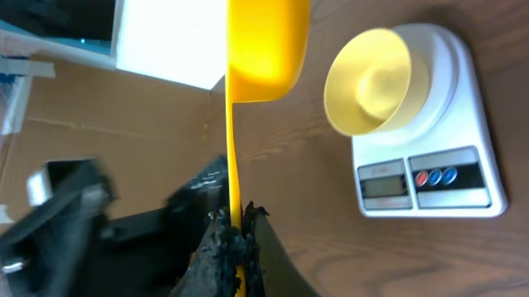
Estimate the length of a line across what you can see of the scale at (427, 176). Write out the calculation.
Real span ≈ 20.2 cm
Edge pixels: (429, 24), (429, 216)
Span in the image = 216 − 24 = 192 px
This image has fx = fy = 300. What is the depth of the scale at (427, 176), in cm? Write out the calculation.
Distance = focal length × real span / span in the image = 300 × 20.2 / 192 = 31.6 cm
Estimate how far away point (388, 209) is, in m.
0.348
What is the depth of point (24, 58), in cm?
92.2
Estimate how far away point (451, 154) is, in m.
0.288
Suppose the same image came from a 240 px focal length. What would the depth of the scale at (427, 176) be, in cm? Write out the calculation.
Distance = focal length × real span / span in the image = 240 × 20.2 / 192 = 25.2 cm
